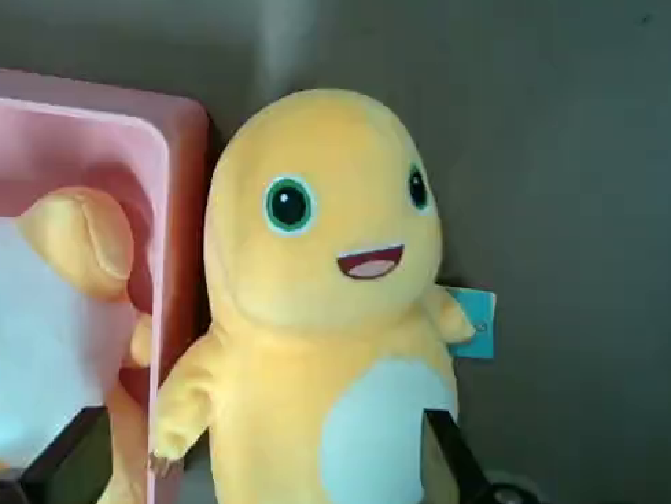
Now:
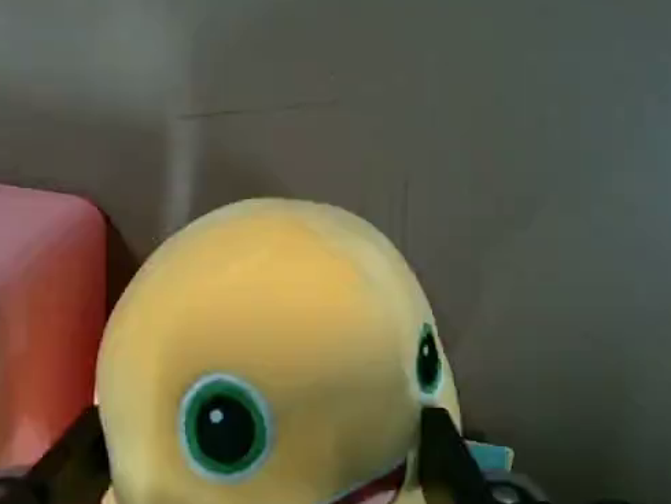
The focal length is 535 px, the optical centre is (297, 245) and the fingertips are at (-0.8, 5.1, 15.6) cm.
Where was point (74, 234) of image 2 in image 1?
[193, 117]
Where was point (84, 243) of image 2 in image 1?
[197, 126]
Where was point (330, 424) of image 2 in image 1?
[350, 206]
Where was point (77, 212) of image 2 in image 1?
[194, 105]
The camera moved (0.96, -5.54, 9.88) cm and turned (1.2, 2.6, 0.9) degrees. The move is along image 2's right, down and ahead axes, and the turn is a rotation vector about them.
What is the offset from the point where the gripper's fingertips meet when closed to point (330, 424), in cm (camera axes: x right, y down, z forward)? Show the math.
In image 1: (350, 206)
Lens distortion: small
Without the rotation = (350, 206) rotated by (-1.2, -2.6, -0.9) degrees = (325, 217)
Parallax in y = 217 - 424 = -207 px
Pixels from centre = 217 - 245 = -28 px
Depth = (focal length * move down - pixels from centre * move ahead) / parallax = (535 * (-5.54) - (-28) * 9.88) / (-207) = (-2963.9 - (-276.64)) / (-207) = -2687.26 / (-207) = 13.0 cm
Right of the camera = (x - centre x) * depth / focal length = (330 - 297) * 13.0 / 535 = 0.8 cm
Down from the camera = (y - centre y) * depth / focal length = (424 - 245) * 13.0 / 535 = 4.3 cm
Offset = (right, down, depth) - fingertips = (0.8, 4.3, 13.0) - (-0.8, 5.1, 15.6) = (1.6, -0.8, -2.6) cm
If I closed now, would that point be between the fingertips? maybe
